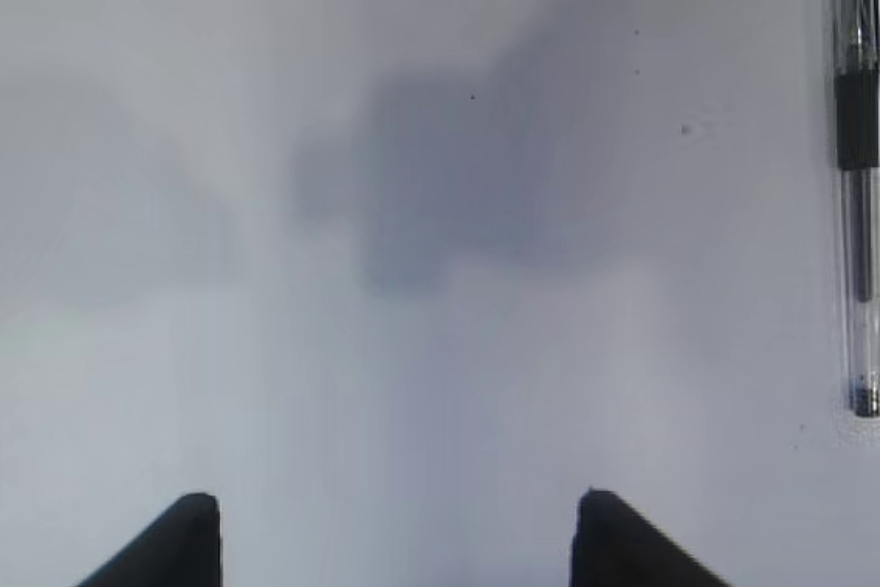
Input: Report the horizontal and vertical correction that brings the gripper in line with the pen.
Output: About 143 mm right and 75 mm up.
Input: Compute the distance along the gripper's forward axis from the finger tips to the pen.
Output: Something like 155 mm.
